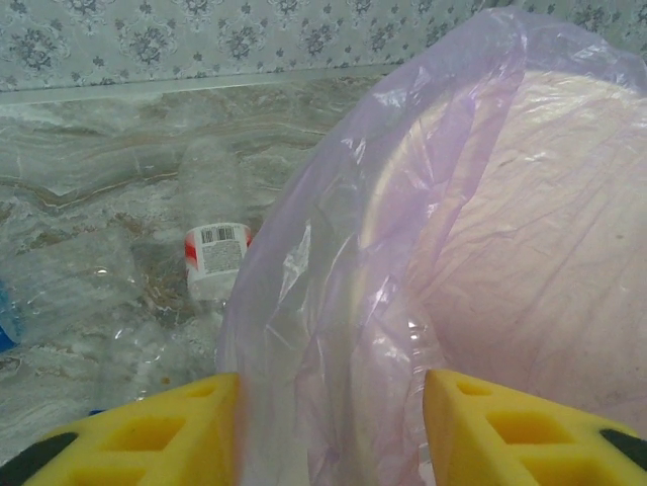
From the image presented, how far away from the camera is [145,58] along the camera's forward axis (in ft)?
1.58

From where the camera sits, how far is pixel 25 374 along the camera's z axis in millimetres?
310

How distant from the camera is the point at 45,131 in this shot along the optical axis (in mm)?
415

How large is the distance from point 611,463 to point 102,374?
1.187ft

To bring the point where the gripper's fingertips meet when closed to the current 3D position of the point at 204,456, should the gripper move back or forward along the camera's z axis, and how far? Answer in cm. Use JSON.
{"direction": "back", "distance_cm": 2.7}

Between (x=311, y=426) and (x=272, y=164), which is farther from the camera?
(x=272, y=164)

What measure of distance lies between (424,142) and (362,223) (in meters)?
0.03

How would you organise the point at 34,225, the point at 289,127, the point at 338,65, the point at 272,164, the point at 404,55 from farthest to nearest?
1. the point at 404,55
2. the point at 338,65
3. the point at 289,127
4. the point at 272,164
5. the point at 34,225

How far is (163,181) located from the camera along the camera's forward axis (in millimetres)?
427

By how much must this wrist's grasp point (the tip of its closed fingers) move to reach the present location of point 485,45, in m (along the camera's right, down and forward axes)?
(0.045, -0.094, 0.023)

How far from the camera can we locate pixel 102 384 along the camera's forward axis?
322mm

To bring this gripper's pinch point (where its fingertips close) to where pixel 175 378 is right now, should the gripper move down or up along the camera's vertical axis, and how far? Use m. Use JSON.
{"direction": "down", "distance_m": 0.081}

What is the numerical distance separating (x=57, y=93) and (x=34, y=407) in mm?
339

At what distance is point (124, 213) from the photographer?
39.7cm

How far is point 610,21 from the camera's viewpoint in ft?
1.76

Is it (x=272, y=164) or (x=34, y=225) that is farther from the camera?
(x=272, y=164)

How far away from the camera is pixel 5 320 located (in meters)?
0.28

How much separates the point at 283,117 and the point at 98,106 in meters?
0.22

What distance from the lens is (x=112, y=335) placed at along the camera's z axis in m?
0.34

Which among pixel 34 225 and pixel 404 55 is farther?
pixel 404 55

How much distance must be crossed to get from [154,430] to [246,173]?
41.3 centimetres

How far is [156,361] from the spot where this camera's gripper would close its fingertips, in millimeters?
299

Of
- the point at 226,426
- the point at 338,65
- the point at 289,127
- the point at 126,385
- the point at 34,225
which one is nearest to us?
the point at 226,426

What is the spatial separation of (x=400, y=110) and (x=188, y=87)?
482 millimetres

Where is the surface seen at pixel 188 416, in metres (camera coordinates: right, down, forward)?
(-0.025, 0.030, 0.070)

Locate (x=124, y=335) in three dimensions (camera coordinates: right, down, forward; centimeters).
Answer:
(-17.8, 8.0, 34.4)

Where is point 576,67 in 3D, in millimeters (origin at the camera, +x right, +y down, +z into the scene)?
(86, -61, 136)
